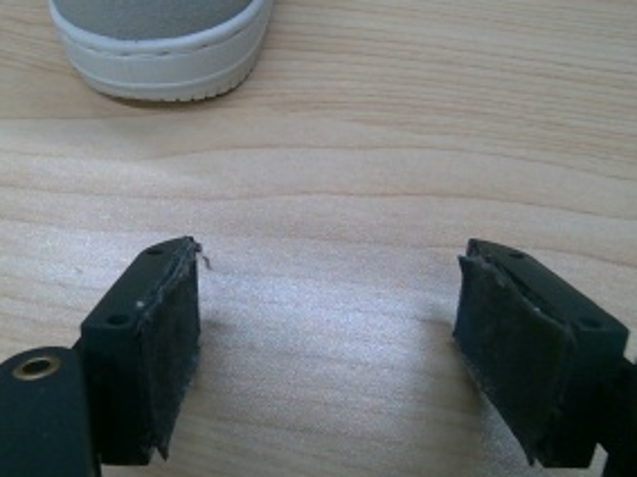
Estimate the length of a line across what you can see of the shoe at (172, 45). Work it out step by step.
True size ≈ 5.2 cm
Endpoints: (64, 45), (262, 45)
Size in pixels = 262 − 64 = 198 px
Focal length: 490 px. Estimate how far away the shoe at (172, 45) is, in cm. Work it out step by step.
Distance = focal length × true size / size in pixels = 490 × 5.2 / 198 = 12.9 cm
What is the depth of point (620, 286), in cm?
11.5
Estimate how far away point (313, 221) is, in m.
0.12
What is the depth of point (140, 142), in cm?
13.5
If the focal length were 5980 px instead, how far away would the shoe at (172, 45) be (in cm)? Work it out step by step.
Distance = focal length × true size / size in pixels = 5980 × 5.2 / 198 = 157.1 cm
